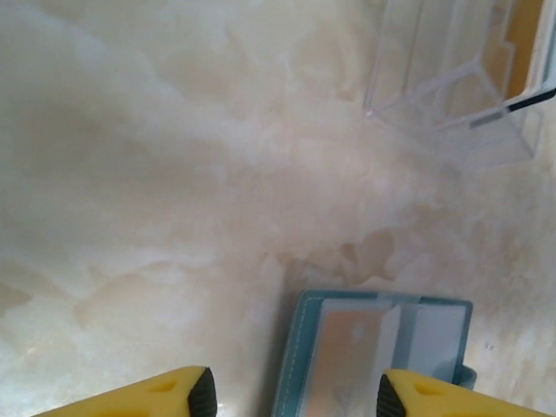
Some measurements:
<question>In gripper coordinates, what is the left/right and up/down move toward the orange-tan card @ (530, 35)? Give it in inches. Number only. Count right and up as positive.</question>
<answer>[3.4, 2.9]</answer>
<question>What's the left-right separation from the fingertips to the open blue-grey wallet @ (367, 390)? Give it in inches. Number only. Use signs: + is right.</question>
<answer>1.4</answer>
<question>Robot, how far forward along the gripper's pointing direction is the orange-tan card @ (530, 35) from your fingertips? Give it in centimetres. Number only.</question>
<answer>9.6</answer>
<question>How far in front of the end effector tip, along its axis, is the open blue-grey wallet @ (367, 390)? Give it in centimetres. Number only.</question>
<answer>7.8</answer>
